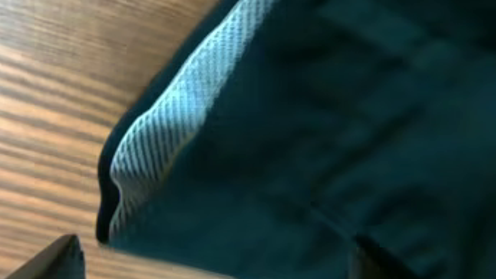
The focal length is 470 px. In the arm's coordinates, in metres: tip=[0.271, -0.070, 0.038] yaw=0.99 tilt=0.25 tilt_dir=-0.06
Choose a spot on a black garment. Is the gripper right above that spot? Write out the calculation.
Black garment: at (443, 118)
Going straight down, the gripper lands at: (196, 110)
Gap right in the image ≈ 0.076 m
Gap up in the image ≈ -0.010 m
Image right, in the arm's axes = (cos(yaw), sin(yaw)) = (cos(0.99), sin(0.99)) = (0.549, 0.836)
Image up, in the arm's axes = (-sin(yaw), cos(yaw)) = (-0.836, 0.549)
Move = gap right × image right + gap up × image up = 0.076 × (0.549, 0.836) + (-0.010) × (-0.836, 0.549) = (0.050, 0.058) m
Target = tip + move = (0.271, -0.070) + (0.050, 0.058) = (0.321, -0.012) m
Distance to move = √(0.050² + 0.058²) = 0.077 m
Lined up (within 0.02 m)? 0.077 ≥ 0.02, so no
